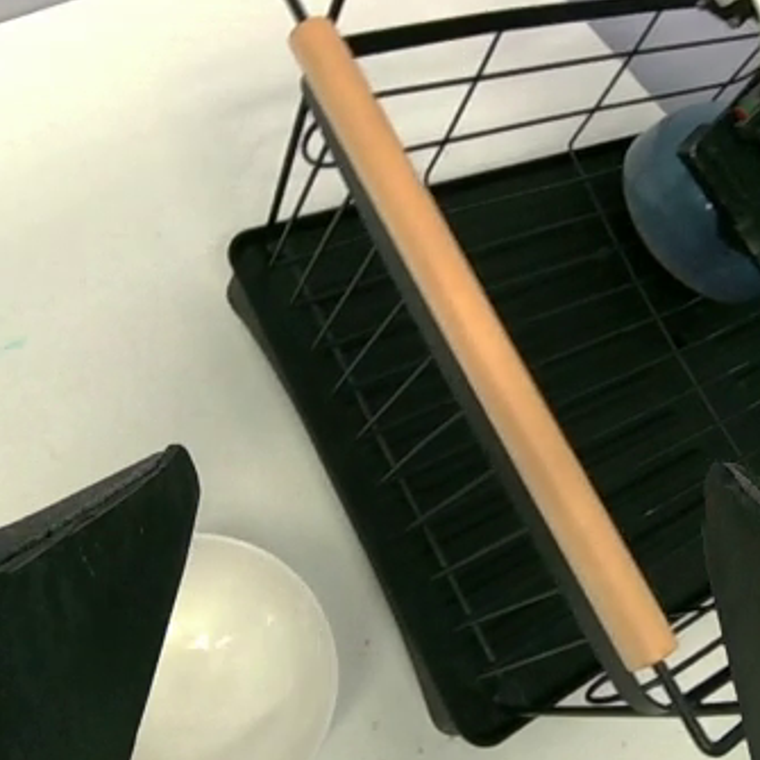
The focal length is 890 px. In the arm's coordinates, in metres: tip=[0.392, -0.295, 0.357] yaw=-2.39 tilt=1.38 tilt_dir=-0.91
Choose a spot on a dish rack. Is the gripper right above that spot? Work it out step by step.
Dish rack: pixel (518, 400)
Going straight down, the gripper lands at: (196, 696)
Error right in the image ~ 0.063 m
Error up in the image ~ 0.072 m
Image right, in the arm's axes = (cos(yaw), sin(yaw)) = (cos(-2.39), sin(-2.39)) = (-0.731, -0.683)
Image up, in the arm's axes = (-sin(yaw), cos(yaw)) = (0.683, -0.731)
Move = error right * image right + error up * image up = 0.063 * (-0.731, -0.683) + 0.072 * (0.683, -0.731) = (0.003, -0.096) m
New position = tip + move = (0.392, -0.295) + (0.003, -0.096) = (0.395, -0.391) m
Length of the move = sqrt(0.003**2 + (-0.096)**2) = 0.096 m
Lined up (within 0.02 m)? 0.096 >= 0.02, so no
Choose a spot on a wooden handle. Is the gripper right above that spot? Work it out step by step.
Wooden handle: pixel (452, 293)
Going straight down, the gripper lands at: (196, 696)
Error right in the image ~ 0.040 m
Error up in the image ~ 0.107 m
Image right, in the arm's axes = (cos(yaw), sin(yaw)) = (cos(-2.39), sin(-2.39)) = (-0.731, -0.683)
Image up, in the arm's axes = (-sin(yaw), cos(yaw)) = (0.683, -0.731)
Move = error right * image right + error up * image up = 0.040 * (-0.731, -0.683) + 0.107 * (0.683, -0.731) = (0.044, -0.106) m
New position = tip + move = (0.392, -0.295) + (0.044, -0.106) = (0.436, -0.401) m
Length of the move = sqrt(0.044**2 + (-0.106)**2) = 0.115 m
Lined up (within 0.02 m)? 0.115 >= 0.02, so no
